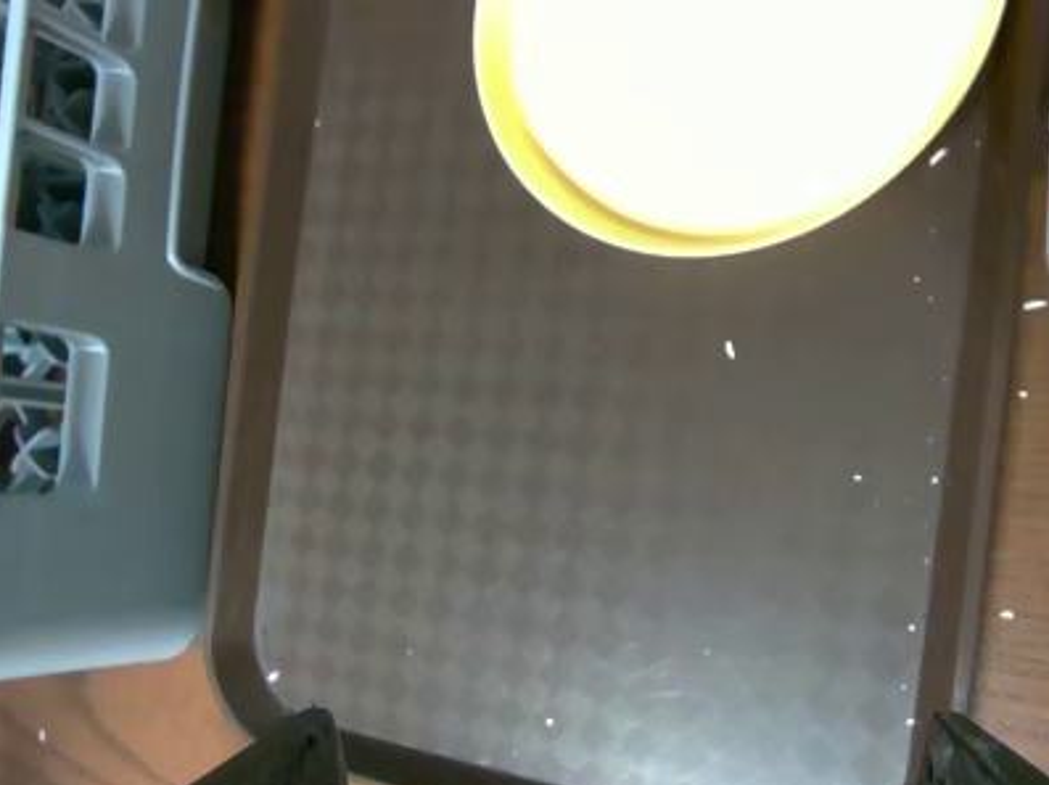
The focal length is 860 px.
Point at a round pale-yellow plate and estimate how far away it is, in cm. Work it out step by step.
Pixel: (709, 120)
Edges: (490, 128), (939, 128)
Size in the image = 939 - 490 = 449 px
Physical size ≈ 15.8 cm
Depth = focal length · physical size / size in the image = 860 · 15.8 / 449 = 30.3 cm
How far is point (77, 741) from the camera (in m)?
0.411
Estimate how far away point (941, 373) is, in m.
0.279
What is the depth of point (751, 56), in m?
0.301
